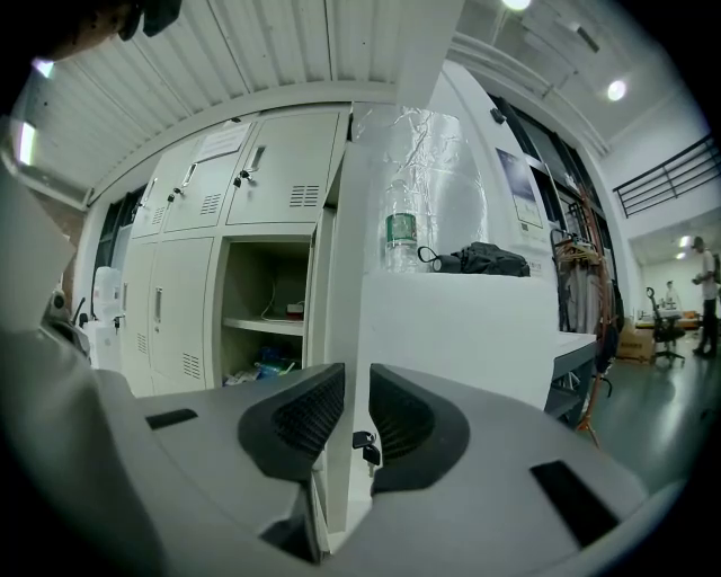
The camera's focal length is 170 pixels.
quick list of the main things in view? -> lockers, bottle, black bag, keys, office chair, gripper jaws
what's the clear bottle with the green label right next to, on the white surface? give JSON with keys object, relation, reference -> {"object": "clear bottle with green label", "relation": "next to", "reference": "black bag"}
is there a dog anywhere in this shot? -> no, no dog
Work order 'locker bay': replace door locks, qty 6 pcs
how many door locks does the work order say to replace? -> The work order says to replace 6 pcs.
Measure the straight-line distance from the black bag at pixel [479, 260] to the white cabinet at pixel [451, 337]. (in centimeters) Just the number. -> 17.5
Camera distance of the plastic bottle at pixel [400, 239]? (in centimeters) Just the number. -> 30.9
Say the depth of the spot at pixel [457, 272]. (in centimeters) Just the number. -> 30.6
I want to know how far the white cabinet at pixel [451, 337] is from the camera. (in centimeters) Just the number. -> 26.7
